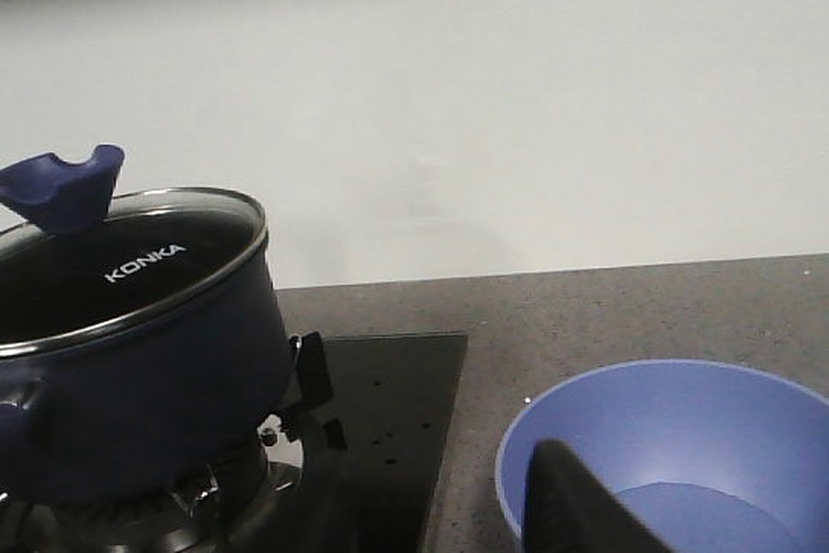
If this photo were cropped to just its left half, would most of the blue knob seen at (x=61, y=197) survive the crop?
Yes.
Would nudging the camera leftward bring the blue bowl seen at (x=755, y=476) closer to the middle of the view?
No.
